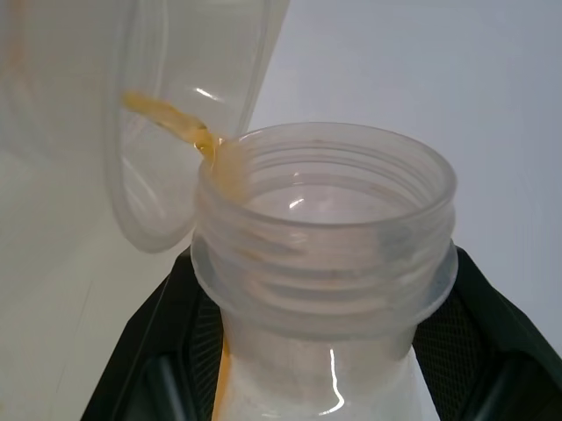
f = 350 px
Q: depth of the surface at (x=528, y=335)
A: Its depth is about 6.2 cm.
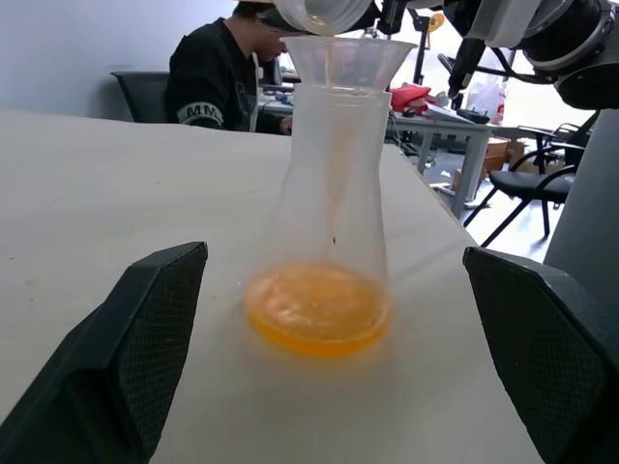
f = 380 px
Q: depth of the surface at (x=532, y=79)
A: Its depth is about 36.0 cm.
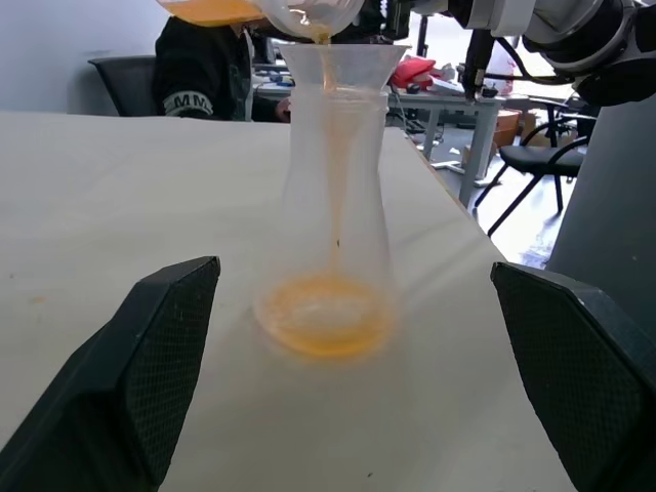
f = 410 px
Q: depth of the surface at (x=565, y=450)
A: Its depth is about 7.2 cm.
